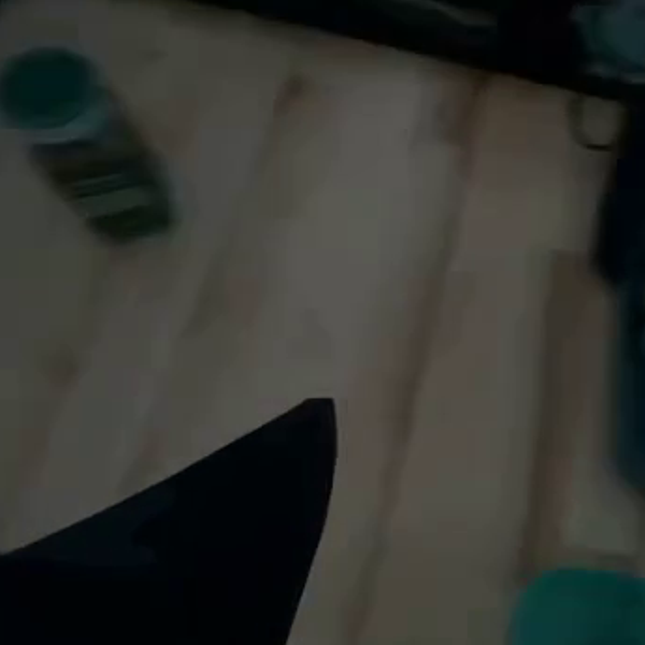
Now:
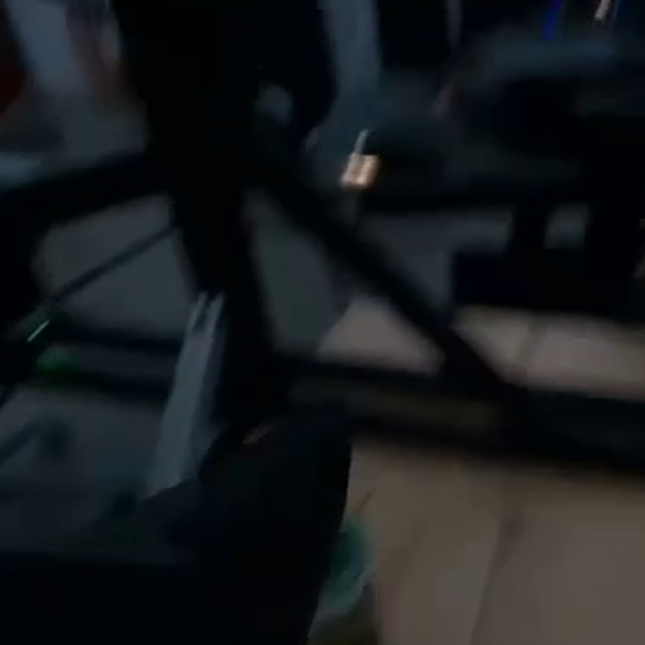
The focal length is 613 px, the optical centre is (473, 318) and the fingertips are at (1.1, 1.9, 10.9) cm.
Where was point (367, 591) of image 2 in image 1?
[119, 123]
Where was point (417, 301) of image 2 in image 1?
out of view
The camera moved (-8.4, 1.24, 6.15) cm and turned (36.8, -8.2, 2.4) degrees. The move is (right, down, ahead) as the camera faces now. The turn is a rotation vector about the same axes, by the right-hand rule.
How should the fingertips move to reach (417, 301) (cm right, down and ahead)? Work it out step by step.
Same point in image 1: out of view, so can't triangulate
Estimated depth ≈ 37.4 cm
Right of the camera = (x - centre x) · depth / focal length = (417 - 473) · 37.4 / 613 = -3.4 cm
Down from the camera = (y - centre y) · depth / focal length = (301 - 318) · 37.4 / 613 = -1.0 cm
Offset = (right, down, depth) - fingertips = (-3.4, -1.0, 37.4) - (1.1, 1.9, 10.9) = (-4.5, -2.9, 26.5) cm
Would the fingertips close on that exact spot? no
